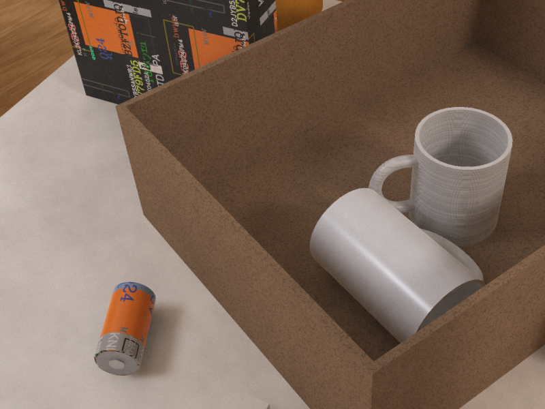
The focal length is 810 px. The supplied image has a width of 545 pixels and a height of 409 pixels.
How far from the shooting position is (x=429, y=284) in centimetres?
53.6

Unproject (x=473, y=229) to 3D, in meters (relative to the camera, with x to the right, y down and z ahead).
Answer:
(0.158, 0.020, 0.634)

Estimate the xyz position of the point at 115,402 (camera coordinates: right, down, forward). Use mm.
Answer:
(-111, 140, 571)

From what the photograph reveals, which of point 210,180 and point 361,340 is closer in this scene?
point 361,340

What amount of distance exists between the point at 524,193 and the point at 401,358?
0.958 feet

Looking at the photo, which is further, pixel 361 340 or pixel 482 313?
pixel 361 340

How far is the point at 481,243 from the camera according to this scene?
25.52 inches

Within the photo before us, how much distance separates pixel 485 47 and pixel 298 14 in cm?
19.5

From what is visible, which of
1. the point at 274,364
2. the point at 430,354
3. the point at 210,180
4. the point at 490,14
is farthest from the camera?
the point at 490,14

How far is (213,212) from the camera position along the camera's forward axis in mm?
534

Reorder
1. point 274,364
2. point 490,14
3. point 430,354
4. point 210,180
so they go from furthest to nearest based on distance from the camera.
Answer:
point 490,14, point 210,180, point 274,364, point 430,354

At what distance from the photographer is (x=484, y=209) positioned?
622 millimetres

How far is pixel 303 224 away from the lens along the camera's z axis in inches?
26.58

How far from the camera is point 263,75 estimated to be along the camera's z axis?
681mm

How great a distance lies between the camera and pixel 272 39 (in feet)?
2.180

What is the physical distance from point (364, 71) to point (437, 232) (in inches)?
7.58

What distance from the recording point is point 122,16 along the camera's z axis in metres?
0.722

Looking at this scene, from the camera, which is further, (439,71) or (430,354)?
(439,71)

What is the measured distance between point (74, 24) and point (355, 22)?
0.264 m

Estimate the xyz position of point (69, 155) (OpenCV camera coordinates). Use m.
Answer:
(-0.192, -0.046, 0.761)

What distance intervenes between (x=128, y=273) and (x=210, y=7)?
22.8cm

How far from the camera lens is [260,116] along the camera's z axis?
0.708 m

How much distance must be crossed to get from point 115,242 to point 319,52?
0.241 metres
